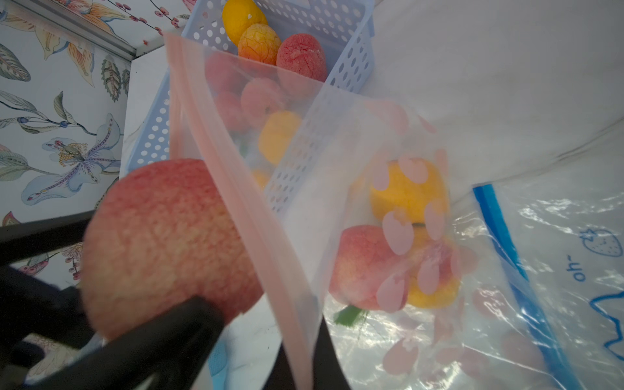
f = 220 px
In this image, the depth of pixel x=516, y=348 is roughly 0.189 metres.
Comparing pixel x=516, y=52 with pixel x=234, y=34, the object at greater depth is pixel x=234, y=34.
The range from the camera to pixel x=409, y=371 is 0.214 metres.
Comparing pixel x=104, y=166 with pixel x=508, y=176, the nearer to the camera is pixel x=508, y=176.
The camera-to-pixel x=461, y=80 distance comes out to 0.223 metres.
